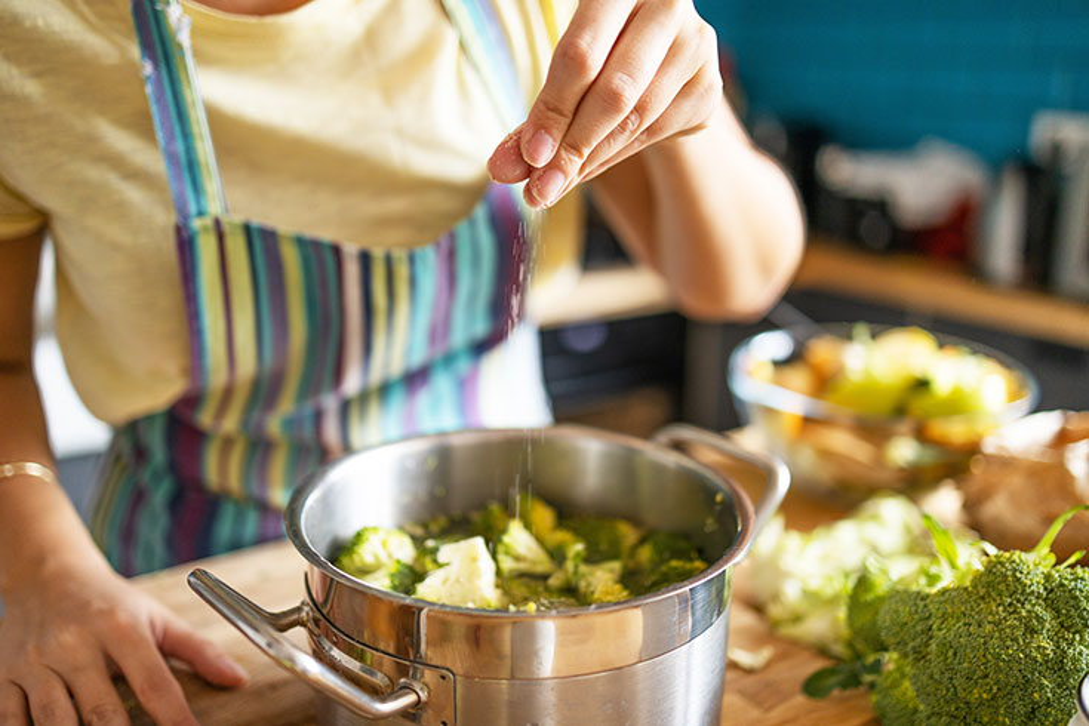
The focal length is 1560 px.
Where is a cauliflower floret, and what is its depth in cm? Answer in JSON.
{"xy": [463, 577], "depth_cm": 69.5}
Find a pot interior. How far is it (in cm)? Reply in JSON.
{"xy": [505, 476], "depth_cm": 81.8}
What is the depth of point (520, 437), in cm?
80.9
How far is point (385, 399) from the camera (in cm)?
94.5
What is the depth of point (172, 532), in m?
0.971
